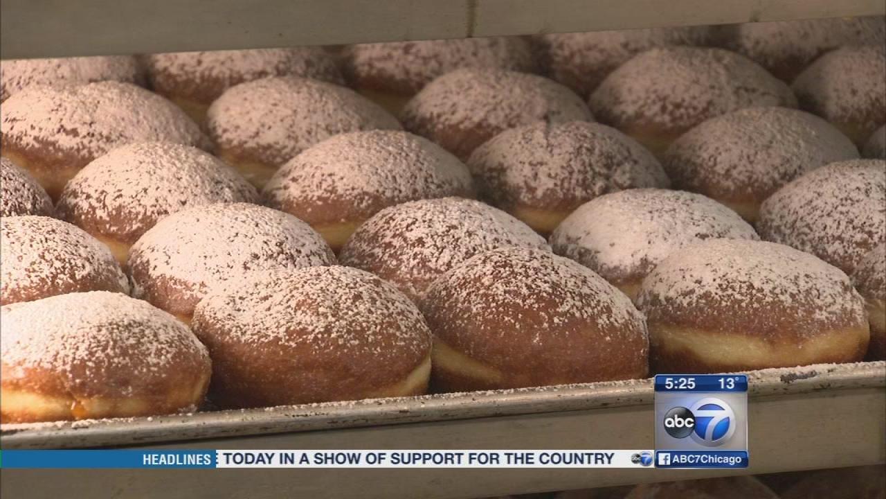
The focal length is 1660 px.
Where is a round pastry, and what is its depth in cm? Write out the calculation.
Position in the image: (313, 339)
Edges: (200, 339), (429, 339)
Size in pixels = 429 - 200 = 229 px
True size ≈ 9.2 cm
Distance from the camera = focal length * true size / size in pixels = 1660 * 9.2 / 229 = 66.7 cm
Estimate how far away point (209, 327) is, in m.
0.68
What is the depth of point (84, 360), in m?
0.62
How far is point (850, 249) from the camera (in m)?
0.79
